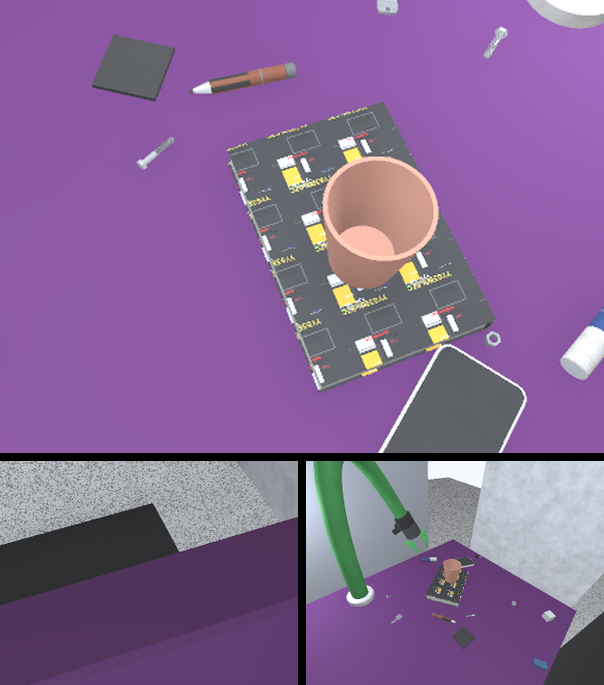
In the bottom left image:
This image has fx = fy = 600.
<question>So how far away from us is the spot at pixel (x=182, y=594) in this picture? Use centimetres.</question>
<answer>About 15.7 centimetres.</answer>
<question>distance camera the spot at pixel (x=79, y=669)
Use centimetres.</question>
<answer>It's about 14.4 centimetres away.</answer>
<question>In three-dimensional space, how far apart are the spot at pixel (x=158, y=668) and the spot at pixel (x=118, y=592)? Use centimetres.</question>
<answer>approx 2.2 centimetres</answer>
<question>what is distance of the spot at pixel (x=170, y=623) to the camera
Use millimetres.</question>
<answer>151 millimetres or so.</answer>
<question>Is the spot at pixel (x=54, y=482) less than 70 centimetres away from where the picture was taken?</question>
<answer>Nope.</answer>
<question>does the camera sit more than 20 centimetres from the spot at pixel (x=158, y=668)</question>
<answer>Nope.</answer>
